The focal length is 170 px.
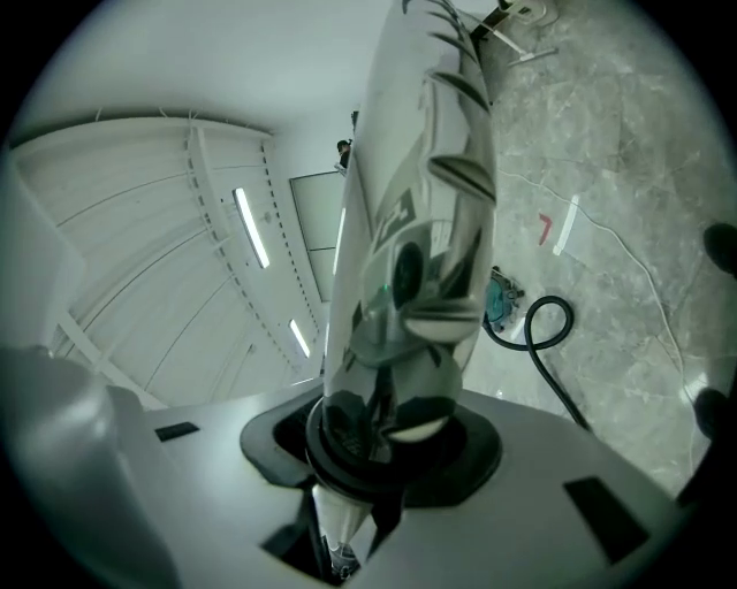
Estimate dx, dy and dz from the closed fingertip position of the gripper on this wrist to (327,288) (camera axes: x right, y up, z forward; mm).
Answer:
(-1167, 244, 4709)

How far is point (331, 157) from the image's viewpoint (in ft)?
8.930

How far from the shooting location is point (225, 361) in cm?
177.1

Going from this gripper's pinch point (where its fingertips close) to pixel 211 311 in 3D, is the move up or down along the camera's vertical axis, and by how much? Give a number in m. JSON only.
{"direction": "down", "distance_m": 0.138}

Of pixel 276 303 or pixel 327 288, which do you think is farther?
pixel 327 288

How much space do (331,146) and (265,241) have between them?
6.926ft

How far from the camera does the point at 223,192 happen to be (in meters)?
1.756

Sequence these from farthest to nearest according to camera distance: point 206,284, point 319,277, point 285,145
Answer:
point 319,277, point 285,145, point 206,284

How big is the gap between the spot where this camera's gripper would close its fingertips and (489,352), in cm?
149.8

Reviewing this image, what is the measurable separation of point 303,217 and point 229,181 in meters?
1.793

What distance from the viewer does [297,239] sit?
3.750 meters

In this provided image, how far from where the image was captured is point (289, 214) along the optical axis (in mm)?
3371

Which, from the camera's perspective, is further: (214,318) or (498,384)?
(214,318)

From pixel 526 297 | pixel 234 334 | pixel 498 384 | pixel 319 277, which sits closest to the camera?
pixel 526 297

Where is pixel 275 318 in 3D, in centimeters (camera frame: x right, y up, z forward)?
(-180.4, -44.4, 312.6)

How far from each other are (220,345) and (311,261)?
2927mm

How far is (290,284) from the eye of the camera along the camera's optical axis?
384.8cm

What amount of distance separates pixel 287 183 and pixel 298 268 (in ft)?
6.584

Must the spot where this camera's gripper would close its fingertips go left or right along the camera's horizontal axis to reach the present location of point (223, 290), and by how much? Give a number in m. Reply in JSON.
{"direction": "left", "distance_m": 1.870}

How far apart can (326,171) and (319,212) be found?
85.2 cm

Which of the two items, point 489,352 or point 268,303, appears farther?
point 268,303

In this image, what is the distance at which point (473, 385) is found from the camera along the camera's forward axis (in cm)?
139.9

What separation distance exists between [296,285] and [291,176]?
2467 mm

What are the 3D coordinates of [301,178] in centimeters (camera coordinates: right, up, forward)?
(-136.5, 231.9, 299.3)

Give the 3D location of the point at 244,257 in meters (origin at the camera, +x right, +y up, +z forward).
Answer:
(-1.890, 0.575, 2.299)

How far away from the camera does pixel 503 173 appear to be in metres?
0.825

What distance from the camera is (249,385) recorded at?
84.08 inches
